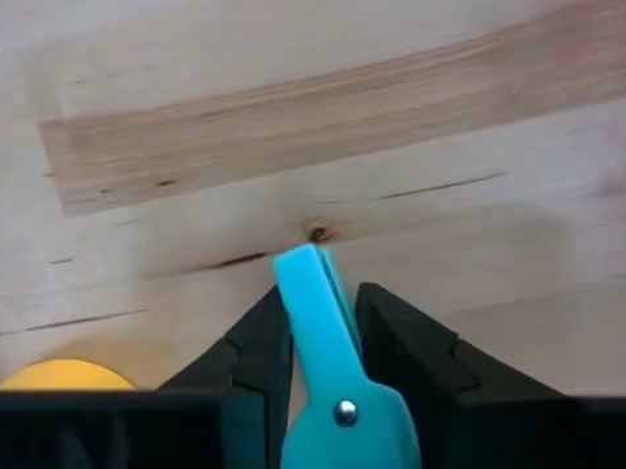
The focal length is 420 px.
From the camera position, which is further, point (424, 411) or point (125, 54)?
point (125, 54)

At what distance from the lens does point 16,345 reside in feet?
0.368

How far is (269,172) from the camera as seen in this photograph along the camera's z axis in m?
0.102

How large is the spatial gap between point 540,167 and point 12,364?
0.148 meters

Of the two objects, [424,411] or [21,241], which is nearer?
[424,411]

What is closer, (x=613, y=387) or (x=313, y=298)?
(x=313, y=298)

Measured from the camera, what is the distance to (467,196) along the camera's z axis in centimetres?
10.3

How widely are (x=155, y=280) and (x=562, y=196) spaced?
0.336 ft

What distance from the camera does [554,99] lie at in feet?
0.323

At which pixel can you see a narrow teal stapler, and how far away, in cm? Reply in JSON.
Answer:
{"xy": [316, 325], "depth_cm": 8.6}

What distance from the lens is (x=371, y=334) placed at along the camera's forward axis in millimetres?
92

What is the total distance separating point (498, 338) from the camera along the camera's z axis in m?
0.110

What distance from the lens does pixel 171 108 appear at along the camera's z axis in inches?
3.91

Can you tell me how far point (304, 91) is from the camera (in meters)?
0.098

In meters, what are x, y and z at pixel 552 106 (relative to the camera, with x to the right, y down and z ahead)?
(0.054, -0.029, 0.099)

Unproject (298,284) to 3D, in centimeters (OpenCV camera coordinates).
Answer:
(-0.3, 1.1, 8.9)

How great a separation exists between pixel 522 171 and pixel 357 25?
0.051 meters

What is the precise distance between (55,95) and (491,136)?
4.11 inches
